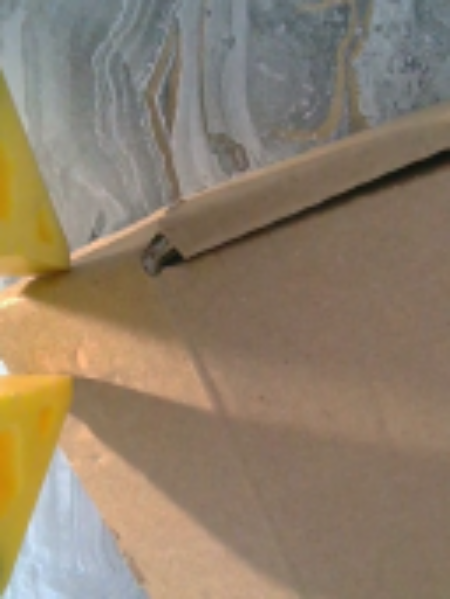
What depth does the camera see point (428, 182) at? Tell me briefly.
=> About 85 millimetres from the camera.
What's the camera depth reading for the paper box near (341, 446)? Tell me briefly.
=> Looks like 95 millimetres.
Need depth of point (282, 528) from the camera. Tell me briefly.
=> 101 millimetres.
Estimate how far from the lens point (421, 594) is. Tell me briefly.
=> The camera is 105 millimetres from point (421, 594).
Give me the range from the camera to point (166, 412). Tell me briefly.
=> Roughly 95 millimetres.
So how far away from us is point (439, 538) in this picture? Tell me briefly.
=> Estimated at 100 millimetres.
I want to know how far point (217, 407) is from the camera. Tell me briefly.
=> Looks like 94 millimetres.
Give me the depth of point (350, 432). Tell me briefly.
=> Looks like 94 millimetres.
